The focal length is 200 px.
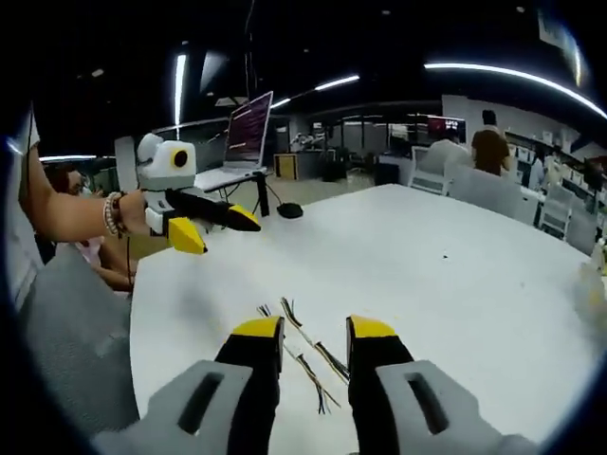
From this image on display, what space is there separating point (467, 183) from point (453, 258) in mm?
870

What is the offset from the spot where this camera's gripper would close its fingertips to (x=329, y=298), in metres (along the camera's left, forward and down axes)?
(-0.019, 0.170, 0.049)

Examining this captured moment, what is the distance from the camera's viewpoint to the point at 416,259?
1.230 feet

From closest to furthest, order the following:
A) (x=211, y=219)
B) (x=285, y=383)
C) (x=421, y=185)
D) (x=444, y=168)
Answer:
(x=285, y=383) → (x=211, y=219) → (x=444, y=168) → (x=421, y=185)

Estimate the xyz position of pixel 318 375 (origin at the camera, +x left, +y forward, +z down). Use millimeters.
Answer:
(-9, 180, 161)

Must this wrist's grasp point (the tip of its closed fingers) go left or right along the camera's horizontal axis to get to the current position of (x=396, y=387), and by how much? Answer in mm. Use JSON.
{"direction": "right", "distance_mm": 17}

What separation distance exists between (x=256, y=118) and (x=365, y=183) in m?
4.096

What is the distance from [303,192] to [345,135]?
248.3cm

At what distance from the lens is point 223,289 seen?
1.046 ft

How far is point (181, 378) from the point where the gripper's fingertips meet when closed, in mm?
100

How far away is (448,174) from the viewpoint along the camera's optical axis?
183.4 centimetres

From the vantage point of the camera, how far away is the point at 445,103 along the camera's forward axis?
11.541ft

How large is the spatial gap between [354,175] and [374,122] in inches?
62.91

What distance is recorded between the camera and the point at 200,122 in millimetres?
4494

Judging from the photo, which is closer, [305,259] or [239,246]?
[305,259]

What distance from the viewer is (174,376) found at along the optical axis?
0.505ft

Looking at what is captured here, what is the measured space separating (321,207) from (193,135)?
18.945ft

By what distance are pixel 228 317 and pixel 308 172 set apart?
496.3cm

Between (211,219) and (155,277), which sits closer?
(211,219)

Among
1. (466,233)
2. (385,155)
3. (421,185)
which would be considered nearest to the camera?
(466,233)

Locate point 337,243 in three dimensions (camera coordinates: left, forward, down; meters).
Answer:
(-0.063, 0.459, 0.029)

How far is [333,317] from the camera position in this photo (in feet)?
0.861

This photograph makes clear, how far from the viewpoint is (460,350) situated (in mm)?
171

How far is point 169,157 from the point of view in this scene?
191mm

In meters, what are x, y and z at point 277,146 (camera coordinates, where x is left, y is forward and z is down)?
(0.935, 5.350, -2.423)

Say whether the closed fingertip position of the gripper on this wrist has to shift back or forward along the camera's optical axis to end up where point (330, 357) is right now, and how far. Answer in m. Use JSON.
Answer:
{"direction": "forward", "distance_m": 0.072}
